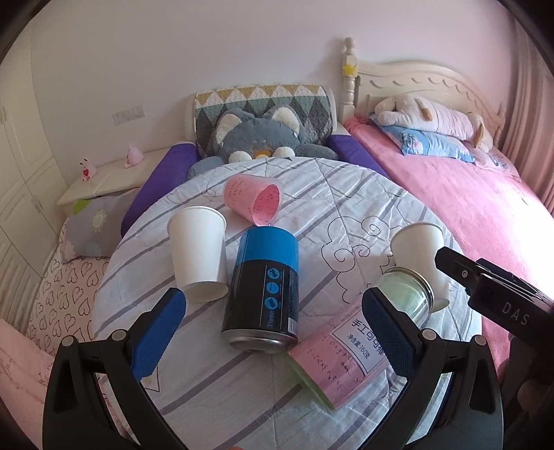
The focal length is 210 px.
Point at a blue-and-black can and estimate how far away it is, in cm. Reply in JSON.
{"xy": [265, 287], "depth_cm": 16.3}
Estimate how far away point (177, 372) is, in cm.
15.5
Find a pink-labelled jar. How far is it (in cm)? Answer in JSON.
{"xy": [350, 350], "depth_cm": 11.9}
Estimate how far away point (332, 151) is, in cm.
79.9
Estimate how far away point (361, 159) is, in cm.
71.6
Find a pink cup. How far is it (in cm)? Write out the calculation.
Position in the image: (255, 203)
Opposite edges: (222, 194), (280, 204)
Size in pixels = √((280 − 222)² + (204 − 194)²) = 59 px
True size ≈ 8.3 cm
Depth = focal length × true size / size in pixels = 210 × 8.3 / 59 = 29.5 cm
